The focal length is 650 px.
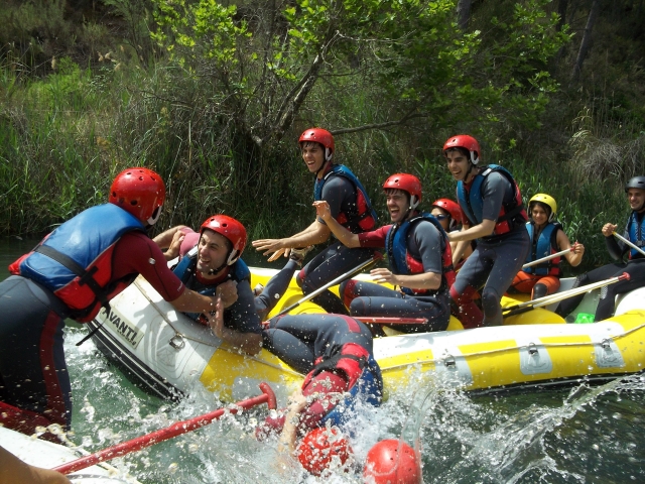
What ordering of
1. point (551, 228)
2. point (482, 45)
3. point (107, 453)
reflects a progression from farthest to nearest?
point (482, 45) → point (551, 228) → point (107, 453)

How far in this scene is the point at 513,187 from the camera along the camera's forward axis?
548 centimetres

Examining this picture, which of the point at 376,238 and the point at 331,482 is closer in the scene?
the point at 331,482

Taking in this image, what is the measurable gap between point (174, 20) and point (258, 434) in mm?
6955

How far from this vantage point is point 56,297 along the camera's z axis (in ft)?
10.2

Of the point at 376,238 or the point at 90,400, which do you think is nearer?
the point at 90,400

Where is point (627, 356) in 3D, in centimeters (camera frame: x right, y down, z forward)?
(236, 88, 505)

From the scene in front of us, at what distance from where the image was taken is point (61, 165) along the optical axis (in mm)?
9352

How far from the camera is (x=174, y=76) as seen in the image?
9.76 metres

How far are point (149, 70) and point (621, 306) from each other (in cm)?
780

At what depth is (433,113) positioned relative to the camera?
9.82 meters

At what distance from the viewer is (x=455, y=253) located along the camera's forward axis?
6.16m

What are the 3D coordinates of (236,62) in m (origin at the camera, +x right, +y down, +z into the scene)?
(-1.25, -2.60, 9.45)

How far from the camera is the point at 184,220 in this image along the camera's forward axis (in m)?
9.57

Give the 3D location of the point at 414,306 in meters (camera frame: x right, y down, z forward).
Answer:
(0.68, 0.47, 4.81)

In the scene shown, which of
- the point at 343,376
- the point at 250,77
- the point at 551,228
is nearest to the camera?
the point at 343,376

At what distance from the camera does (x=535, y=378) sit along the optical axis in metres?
4.82

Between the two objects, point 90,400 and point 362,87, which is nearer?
point 90,400

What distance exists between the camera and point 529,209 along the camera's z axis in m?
6.92

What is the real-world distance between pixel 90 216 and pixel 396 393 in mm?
2255

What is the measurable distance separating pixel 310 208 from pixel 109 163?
308 cm

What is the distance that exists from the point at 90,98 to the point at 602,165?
9091 mm

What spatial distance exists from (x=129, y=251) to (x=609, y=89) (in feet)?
55.5
